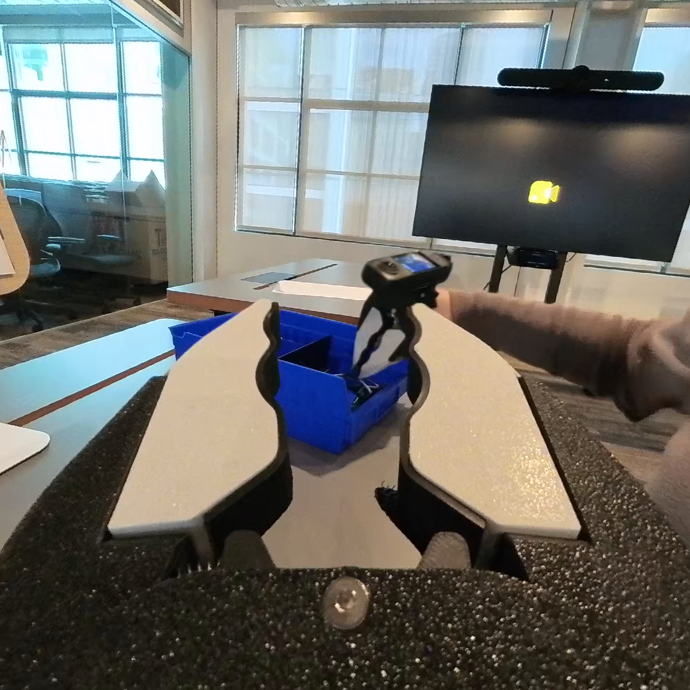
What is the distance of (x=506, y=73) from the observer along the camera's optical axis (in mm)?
2259

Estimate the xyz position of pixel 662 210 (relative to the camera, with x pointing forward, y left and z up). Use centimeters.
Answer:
(242.0, -201.3, 86.2)

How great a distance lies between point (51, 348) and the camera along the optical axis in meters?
2.547

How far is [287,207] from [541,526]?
4.610 metres

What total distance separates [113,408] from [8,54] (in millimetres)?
5314

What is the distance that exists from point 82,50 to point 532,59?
4.285m

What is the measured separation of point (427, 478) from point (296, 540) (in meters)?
0.306

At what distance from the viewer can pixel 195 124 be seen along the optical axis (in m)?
3.948

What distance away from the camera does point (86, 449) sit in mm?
74

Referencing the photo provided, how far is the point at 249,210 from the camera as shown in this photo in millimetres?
4437

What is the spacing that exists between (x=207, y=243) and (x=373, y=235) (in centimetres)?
188.2

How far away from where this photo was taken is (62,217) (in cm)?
293.0

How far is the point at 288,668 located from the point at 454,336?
0.269 ft

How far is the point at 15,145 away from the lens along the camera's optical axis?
390.6 centimetres

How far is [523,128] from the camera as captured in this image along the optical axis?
2.444m

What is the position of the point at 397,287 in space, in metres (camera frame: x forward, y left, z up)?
(0.411, -0.057, 0.063)

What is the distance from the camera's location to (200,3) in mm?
3624

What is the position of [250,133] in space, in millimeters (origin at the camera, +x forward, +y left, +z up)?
(4199, 1019, 2339)
